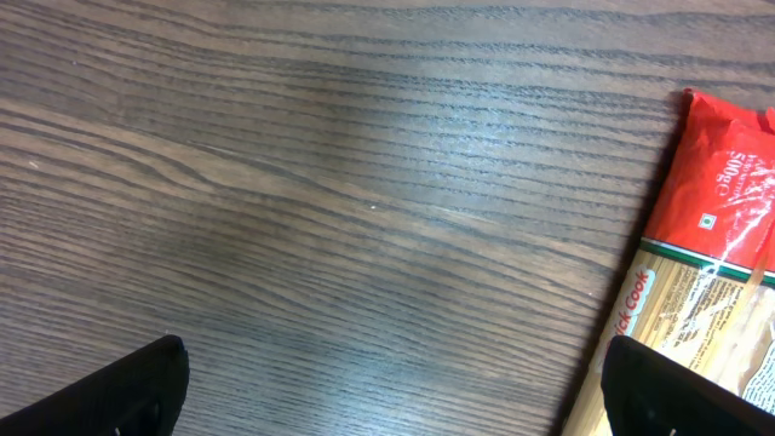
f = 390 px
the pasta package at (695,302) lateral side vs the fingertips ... right
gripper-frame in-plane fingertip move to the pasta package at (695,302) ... right: 13.1 cm, down: 3.3 cm
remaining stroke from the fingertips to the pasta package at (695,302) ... 6.3 cm
